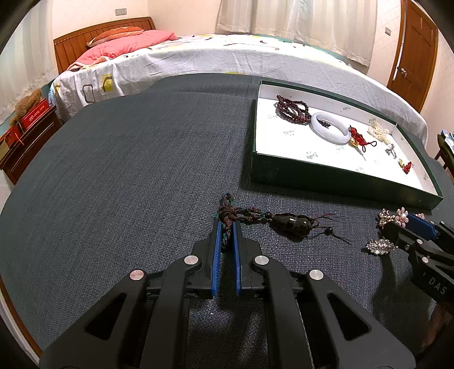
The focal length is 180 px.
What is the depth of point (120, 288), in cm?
5.3
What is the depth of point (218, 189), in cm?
15.7
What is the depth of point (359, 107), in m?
0.248
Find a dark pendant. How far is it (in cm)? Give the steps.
Location: (297, 224)
Endpoints: (289, 232), (295, 214)
Apparent size = √((295 - 289)² + (232 - 214)²) = 19 px
Real size ≈ 1.4 cm
Depth = focal length · real size / apparent size = 180 · 1.4 / 19 = 13.3 cm
